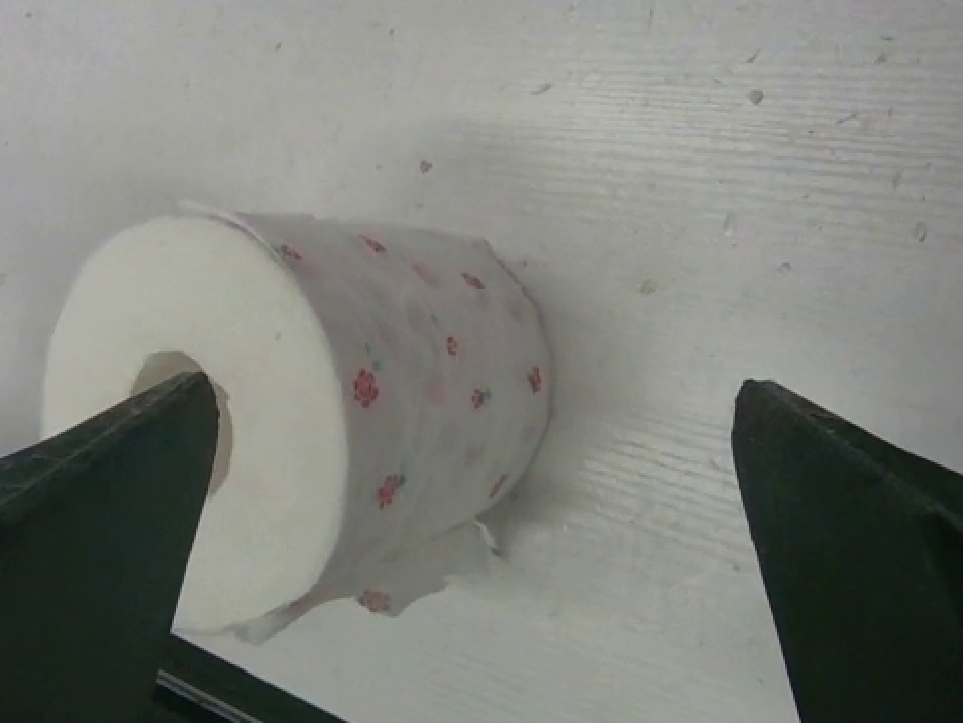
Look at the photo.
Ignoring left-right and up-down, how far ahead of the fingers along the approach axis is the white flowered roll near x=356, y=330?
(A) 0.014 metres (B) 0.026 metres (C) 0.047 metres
(C)
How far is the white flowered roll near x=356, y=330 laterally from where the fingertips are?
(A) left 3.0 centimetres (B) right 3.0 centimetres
(A)
